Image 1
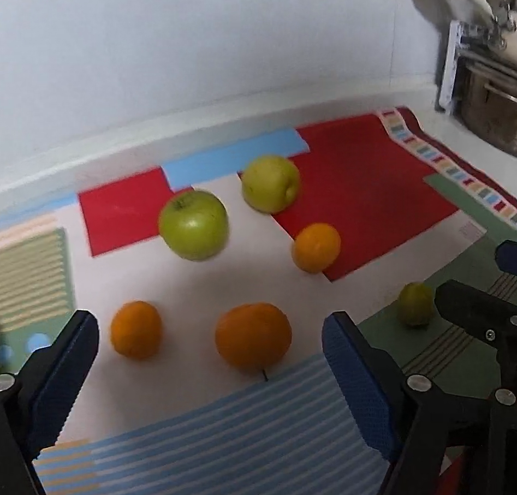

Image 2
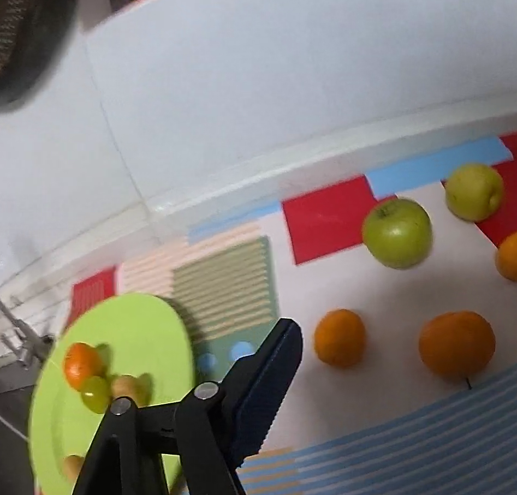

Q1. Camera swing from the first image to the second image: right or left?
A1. Left

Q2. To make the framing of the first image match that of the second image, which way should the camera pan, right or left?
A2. Left

